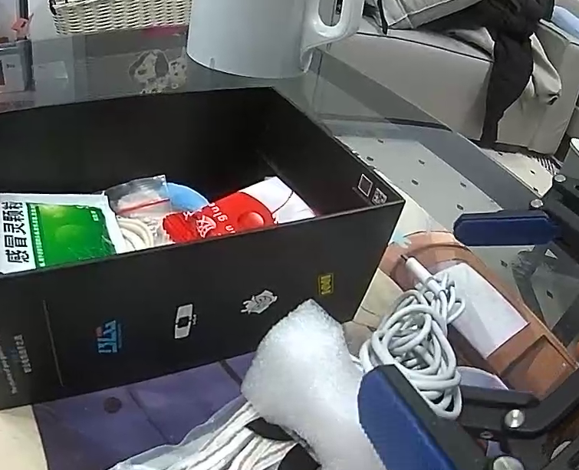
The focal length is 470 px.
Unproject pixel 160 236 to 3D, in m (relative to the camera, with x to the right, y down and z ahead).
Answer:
(-0.064, 0.001, 0.230)

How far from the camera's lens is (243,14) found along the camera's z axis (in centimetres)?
45.2

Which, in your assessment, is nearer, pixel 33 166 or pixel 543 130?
pixel 33 166

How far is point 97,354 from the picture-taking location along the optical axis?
0.521ft

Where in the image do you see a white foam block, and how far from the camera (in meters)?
(312, 396), 0.139 meters

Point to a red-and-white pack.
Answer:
(228, 220)

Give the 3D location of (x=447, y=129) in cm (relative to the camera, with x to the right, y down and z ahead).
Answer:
(18.1, -11.3, 50.0)

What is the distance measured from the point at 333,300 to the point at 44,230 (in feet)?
0.46

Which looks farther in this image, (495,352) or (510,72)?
(510,72)

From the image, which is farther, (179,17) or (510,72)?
(510,72)

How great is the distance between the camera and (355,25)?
46.9 centimetres

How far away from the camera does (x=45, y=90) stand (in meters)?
0.39

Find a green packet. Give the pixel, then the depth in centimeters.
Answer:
(51, 231), 19.8 centimeters

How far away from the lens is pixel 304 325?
148 millimetres

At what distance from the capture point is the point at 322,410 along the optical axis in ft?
0.45

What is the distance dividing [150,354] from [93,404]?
0.107 feet

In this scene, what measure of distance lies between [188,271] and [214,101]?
13.0 centimetres

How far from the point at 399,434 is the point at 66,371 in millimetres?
124

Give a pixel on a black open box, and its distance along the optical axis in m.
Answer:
[166,327], 0.169 m

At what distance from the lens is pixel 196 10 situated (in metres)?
0.47

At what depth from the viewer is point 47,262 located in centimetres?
18.1
